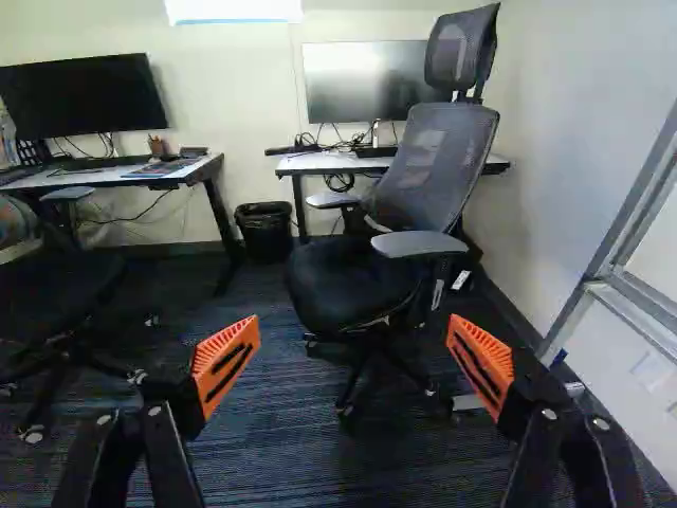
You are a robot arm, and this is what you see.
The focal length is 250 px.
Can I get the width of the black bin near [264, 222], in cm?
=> ~32.4 centimeters.
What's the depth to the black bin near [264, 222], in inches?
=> ~68.0 inches.
